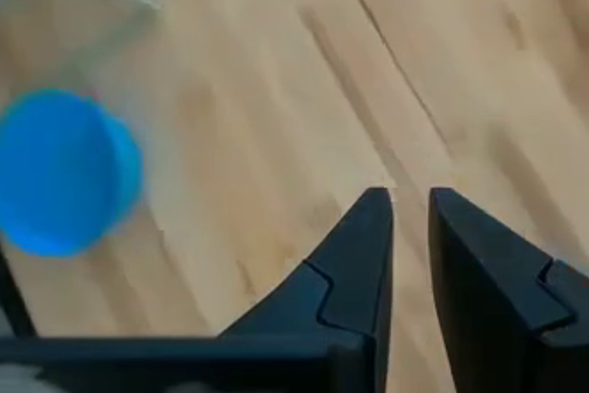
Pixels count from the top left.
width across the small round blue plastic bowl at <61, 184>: 12.2 centimetres
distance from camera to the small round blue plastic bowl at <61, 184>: 46.0 centimetres
